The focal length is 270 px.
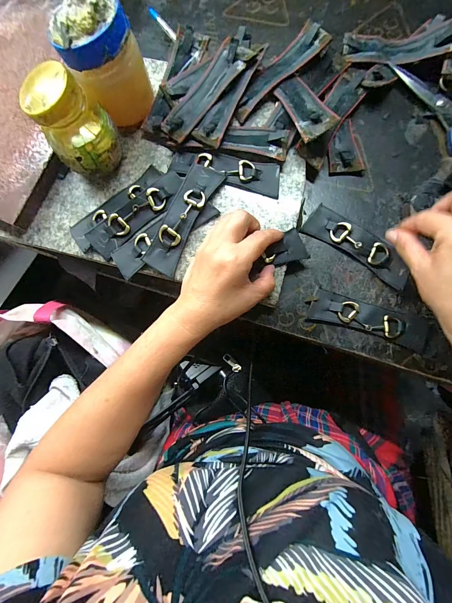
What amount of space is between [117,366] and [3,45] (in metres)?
0.427

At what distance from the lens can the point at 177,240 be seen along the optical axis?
0.313 metres

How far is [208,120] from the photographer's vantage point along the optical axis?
0.321 m

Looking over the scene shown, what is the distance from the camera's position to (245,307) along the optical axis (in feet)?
0.936

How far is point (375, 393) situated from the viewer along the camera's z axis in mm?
496

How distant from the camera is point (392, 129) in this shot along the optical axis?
1.126 ft

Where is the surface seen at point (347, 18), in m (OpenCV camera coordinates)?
(0.163, -0.379, 0.365)

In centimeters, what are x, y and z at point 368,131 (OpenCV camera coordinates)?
(18.0, -21.4, 34.4)

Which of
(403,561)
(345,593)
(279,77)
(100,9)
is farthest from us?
(279,77)

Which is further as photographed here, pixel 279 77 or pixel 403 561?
pixel 279 77

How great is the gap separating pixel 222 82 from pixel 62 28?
16.5 cm

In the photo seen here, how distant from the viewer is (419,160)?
33.7cm

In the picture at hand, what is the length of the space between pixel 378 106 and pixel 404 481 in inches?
21.17

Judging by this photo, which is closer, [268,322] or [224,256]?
[224,256]

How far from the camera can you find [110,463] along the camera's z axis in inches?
11.20

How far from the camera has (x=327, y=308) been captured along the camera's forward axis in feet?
1.039

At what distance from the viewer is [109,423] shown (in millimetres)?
273

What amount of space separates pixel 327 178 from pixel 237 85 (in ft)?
0.509

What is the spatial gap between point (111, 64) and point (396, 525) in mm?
492

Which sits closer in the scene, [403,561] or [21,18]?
[403,561]

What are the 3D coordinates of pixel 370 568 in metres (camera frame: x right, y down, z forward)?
(0.096, 0.177, 0.181)

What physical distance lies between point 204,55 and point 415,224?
32.2cm

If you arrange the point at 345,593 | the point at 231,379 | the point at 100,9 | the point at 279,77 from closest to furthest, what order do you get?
the point at 345,593 < the point at 100,9 < the point at 279,77 < the point at 231,379
